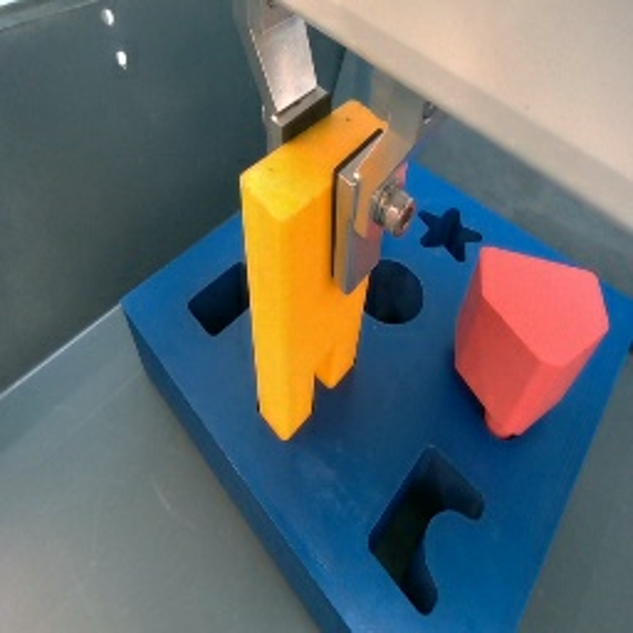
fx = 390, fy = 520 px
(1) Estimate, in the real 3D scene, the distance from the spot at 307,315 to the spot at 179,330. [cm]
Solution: 10.4 centimeters.
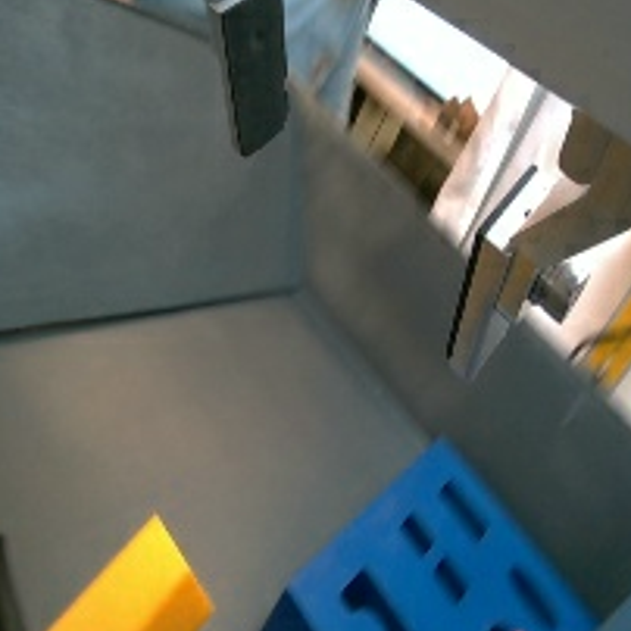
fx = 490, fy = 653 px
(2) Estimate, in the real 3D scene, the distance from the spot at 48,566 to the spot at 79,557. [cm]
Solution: 1.6 centimeters.
